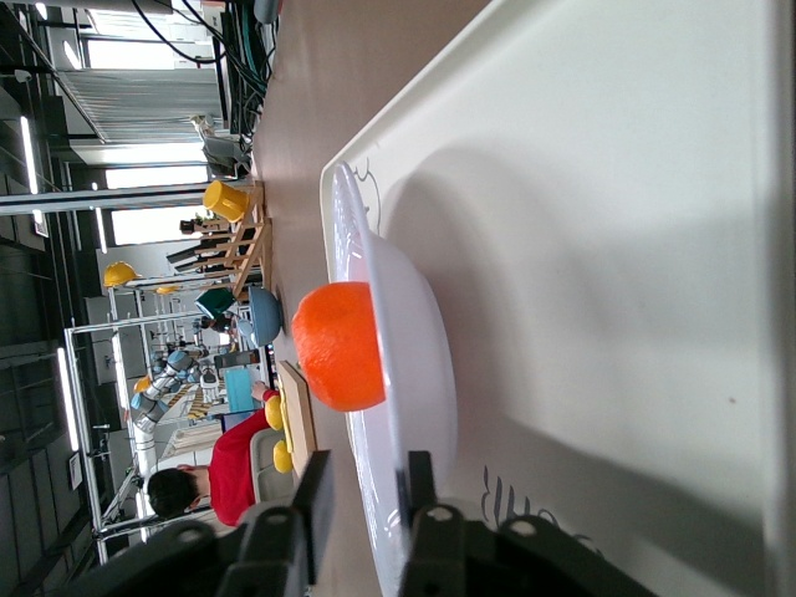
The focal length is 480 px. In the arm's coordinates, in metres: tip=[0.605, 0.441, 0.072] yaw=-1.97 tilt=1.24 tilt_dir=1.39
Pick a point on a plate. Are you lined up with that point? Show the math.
Plate: at (416, 419)
Spot straight below the gripper: (534, 435)
Gap right in the image ≈ -0.008 m
Gap up in the image ≈ 0.013 m
Image right, in the arm's axes = (cos(yaw), sin(yaw)) = (cos(-1.97), sin(-1.97)) = (-0.389, -0.921)
Image up, in the arm's axes = (-sin(yaw), cos(yaw)) = (0.921, -0.389)
Move = gap right × image right + gap up × image up = -0.008 × (-0.389, -0.921) + 0.013 × (0.921, -0.389) = (0.015, 0.002) m
Goal = tip + move = (0.605, 0.441) + (0.015, 0.002) = (0.620, 0.443) m
Length of the move = √(0.015² + 0.002²) = 0.015 m
Lined up (within 0.02 m)? 0.015 < 0.02, so yes
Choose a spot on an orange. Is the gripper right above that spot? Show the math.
Orange: at (332, 320)
Spot straight below the gripper: (534, 435)
Gap right in the image ≈ -0.078 m
Gap up in the image ≈ 0.028 m
Image right, in the arm's axes = (cos(yaw), sin(yaw)) = (cos(-1.97), sin(-1.97)) = (-0.389, -0.921)
Image up, in the arm's axes = (-sin(yaw), cos(yaw)) = (0.921, -0.389)
Move = gap right × image right + gap up × image up = -0.078 × (-0.389, -0.921) + 0.028 × (0.921, -0.389) = (0.056, 0.061) m
Goal = tip + move = (0.605, 0.441) + (0.056, 0.061) = (0.661, 0.502) m
Length of the move = √(0.056² + 0.061²) = 0.083 m
Lined up (within 0.02 m)? 0.083 ≥ 0.02, so no
